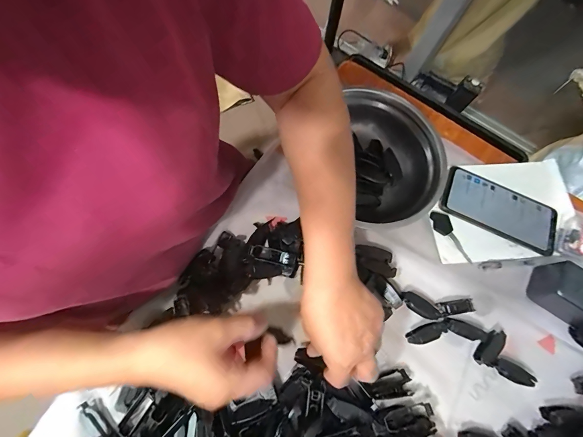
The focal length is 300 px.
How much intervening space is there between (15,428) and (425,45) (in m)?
1.903

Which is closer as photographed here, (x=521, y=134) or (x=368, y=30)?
(x=521, y=134)

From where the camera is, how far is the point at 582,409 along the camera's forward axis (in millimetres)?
361

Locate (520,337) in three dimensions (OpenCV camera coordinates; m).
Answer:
(0.293, 0.152, 0.385)

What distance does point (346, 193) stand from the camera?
0.290m

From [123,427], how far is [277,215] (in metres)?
0.281

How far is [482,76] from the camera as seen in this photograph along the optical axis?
3.496ft

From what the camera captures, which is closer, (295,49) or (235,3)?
(235,3)

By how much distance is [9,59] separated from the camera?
0.137 meters

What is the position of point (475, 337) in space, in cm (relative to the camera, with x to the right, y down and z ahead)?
(22.8, 14.8, 37.2)

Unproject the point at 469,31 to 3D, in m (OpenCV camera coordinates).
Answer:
(0.617, -0.647, 1.041)

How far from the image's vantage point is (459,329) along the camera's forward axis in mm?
375

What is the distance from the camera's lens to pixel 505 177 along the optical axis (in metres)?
0.445

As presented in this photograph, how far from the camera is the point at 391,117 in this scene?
431 millimetres

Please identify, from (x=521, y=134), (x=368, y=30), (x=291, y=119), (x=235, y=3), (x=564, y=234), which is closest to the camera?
(x=235, y=3)

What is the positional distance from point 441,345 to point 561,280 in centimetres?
17.4

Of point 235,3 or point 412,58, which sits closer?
point 235,3

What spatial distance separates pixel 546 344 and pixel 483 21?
107.2cm

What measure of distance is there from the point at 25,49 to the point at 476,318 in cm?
48.6

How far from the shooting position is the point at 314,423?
295mm

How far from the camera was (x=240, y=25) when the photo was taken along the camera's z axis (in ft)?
0.735

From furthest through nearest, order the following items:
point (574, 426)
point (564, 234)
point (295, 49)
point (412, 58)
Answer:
point (412, 58), point (564, 234), point (574, 426), point (295, 49)

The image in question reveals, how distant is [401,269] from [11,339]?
405 mm
